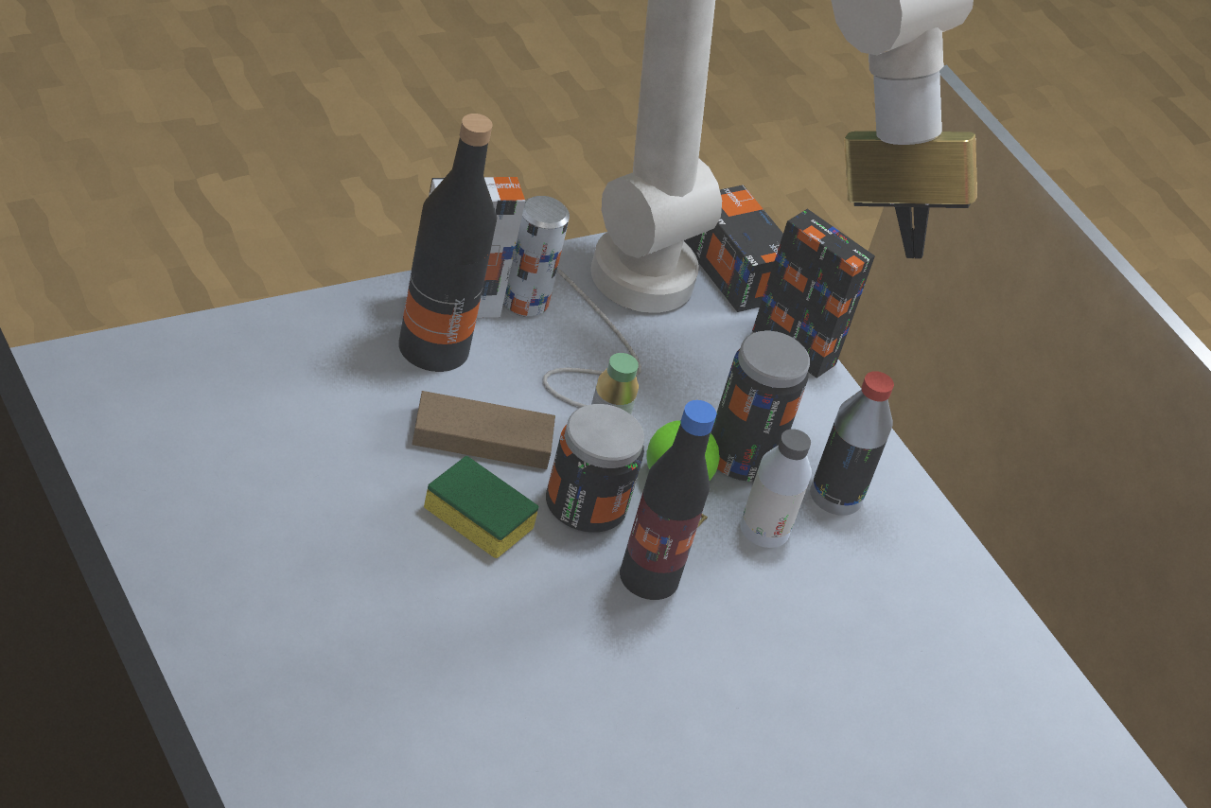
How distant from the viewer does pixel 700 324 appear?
8.406 ft

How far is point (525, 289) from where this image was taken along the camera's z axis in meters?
2.484

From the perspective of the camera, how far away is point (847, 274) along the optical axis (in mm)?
2435

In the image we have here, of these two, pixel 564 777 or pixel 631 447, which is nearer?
pixel 564 777

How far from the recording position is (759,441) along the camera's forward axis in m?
2.349

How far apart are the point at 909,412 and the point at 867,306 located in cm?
14.9

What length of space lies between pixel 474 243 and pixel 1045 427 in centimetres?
77.2

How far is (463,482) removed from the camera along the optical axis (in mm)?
2272

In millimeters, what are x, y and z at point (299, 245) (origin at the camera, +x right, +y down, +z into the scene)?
(-487, -252, 3667)

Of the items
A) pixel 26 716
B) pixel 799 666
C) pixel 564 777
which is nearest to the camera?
pixel 26 716

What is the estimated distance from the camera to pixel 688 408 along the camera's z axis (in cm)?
211.7

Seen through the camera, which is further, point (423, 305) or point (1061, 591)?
point (1061, 591)

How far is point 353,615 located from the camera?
2167mm

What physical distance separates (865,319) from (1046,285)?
1.239ft

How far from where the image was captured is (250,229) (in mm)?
3672

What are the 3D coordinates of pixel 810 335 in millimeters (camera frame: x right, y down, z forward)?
(223, -75, 2511)

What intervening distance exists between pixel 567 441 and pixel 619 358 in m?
0.142
